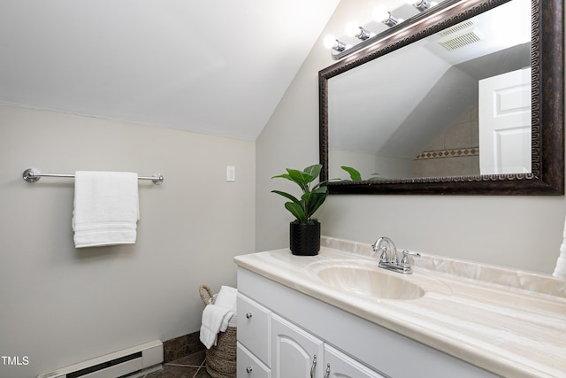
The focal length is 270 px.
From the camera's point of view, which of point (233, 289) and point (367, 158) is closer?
point (367, 158)

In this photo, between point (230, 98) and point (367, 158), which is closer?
point (367, 158)

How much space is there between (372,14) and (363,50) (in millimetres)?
154

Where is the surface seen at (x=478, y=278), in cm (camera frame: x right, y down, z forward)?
(69, 32, 95)

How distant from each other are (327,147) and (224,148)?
84cm

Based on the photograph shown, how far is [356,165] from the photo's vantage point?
55.1 inches

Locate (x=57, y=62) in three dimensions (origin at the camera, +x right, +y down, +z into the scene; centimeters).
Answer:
(-108, -60, 127)

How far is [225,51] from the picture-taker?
5.03ft

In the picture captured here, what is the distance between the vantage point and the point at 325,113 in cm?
155

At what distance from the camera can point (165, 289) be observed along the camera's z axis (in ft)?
5.71

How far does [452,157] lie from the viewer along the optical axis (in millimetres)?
1041

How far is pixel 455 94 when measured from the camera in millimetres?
1024

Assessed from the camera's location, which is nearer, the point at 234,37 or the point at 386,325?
the point at 386,325

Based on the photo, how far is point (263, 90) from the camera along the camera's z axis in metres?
1.82

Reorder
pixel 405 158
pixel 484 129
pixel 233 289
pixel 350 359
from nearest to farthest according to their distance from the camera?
pixel 350 359
pixel 484 129
pixel 405 158
pixel 233 289

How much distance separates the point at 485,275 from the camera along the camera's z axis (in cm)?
94

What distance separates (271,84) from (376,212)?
1090 mm

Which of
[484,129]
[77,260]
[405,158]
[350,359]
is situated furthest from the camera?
[77,260]

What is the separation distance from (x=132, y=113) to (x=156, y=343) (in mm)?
1421

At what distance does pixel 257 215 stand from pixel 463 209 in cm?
143

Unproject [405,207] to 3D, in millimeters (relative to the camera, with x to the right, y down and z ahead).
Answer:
(545, 83, 1188)

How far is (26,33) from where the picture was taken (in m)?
1.15

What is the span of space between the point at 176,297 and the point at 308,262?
1.07 meters
